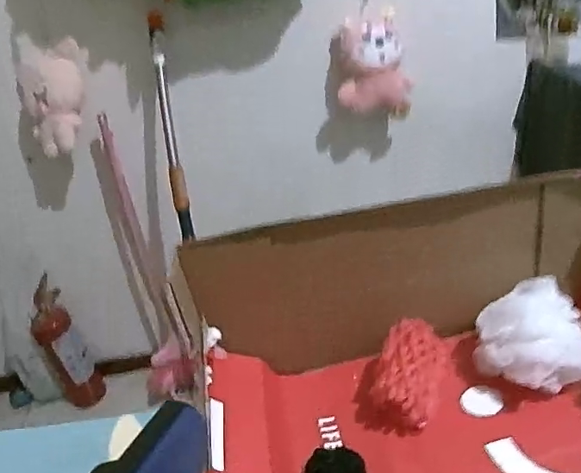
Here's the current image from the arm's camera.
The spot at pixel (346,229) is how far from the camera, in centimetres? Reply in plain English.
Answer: About 37.4 cm from the camera.
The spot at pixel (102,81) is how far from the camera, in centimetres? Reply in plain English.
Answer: About 116.5 cm from the camera.
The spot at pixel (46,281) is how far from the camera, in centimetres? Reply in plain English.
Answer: About 139.4 cm from the camera.
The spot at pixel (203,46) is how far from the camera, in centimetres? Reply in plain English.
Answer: About 115.1 cm from the camera.
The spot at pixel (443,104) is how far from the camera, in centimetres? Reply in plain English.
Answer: About 125.6 cm from the camera.
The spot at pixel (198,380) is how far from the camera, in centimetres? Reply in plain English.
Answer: About 35.0 cm from the camera.
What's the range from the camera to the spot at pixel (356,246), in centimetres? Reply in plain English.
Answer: Its depth is about 38.2 cm.
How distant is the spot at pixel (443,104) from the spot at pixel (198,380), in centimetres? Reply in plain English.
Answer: Just about 109.4 cm.
